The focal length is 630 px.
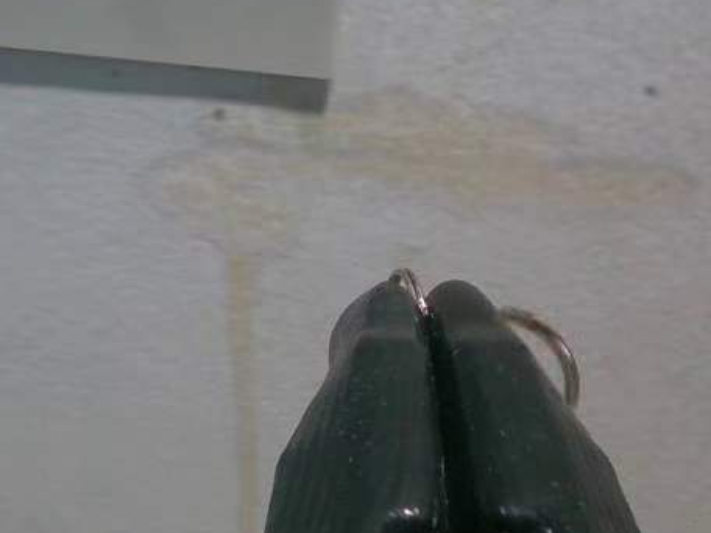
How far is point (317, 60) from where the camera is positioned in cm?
18.4

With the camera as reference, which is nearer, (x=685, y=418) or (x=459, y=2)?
(x=459, y=2)

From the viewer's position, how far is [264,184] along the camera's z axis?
0.21m

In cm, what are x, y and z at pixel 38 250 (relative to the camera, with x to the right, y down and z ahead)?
(-11.5, -0.6, 22.9)

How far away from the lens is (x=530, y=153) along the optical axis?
0.635 feet

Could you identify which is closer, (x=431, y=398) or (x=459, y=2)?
(x=431, y=398)

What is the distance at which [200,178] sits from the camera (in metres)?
0.21

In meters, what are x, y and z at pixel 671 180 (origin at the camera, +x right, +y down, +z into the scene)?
(0.097, -0.027, 0.192)

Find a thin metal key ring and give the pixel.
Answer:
[557,352]

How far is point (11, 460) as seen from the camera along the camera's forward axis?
0.952ft

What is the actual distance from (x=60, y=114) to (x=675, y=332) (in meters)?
0.22

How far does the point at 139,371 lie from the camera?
0.25 meters

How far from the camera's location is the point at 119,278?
23.2 centimetres

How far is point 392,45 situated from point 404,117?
22mm

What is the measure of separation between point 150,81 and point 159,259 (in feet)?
0.21

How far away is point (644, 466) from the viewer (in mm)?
252

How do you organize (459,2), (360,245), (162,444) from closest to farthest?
(459,2) < (360,245) < (162,444)

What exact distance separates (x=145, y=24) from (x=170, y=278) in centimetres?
8.9
